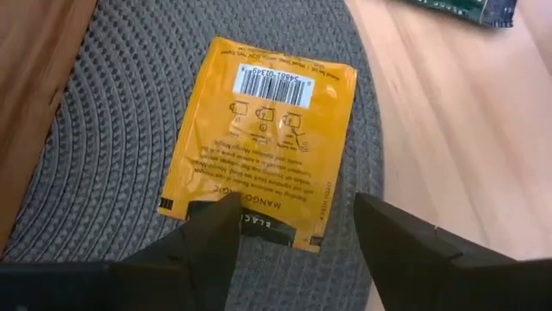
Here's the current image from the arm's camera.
In reality, the thin yellow sachet at pixel (260,148) is six centimetres wide.
